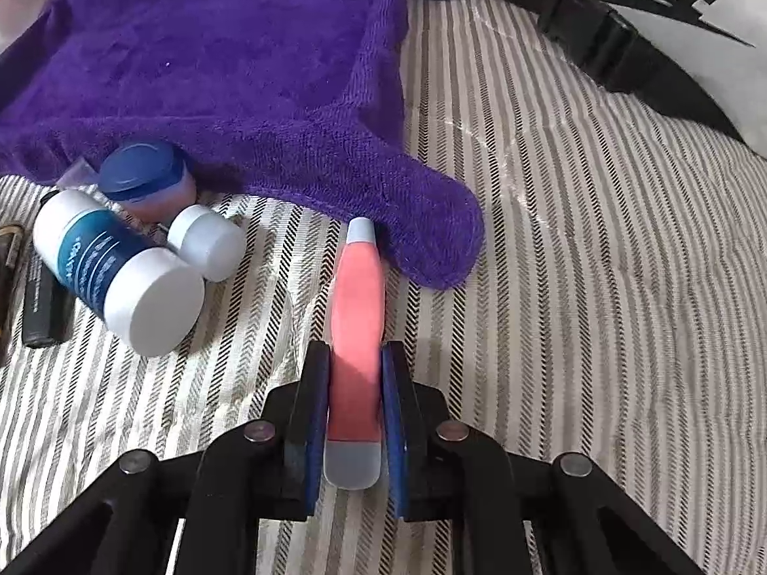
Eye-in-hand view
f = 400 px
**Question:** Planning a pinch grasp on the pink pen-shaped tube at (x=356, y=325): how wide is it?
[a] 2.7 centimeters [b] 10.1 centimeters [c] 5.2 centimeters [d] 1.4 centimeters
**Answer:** d

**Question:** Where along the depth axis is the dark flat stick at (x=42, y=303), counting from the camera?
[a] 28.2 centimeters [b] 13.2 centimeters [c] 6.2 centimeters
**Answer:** b

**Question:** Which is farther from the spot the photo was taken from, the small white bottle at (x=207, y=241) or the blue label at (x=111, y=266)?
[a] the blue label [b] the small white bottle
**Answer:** b

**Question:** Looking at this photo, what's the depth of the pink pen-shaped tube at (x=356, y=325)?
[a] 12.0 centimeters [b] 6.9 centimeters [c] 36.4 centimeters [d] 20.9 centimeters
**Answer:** a

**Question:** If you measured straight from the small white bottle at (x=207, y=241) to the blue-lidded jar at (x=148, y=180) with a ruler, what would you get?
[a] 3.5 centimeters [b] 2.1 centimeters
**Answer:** a

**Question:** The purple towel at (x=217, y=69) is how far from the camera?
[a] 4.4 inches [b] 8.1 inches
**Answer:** b

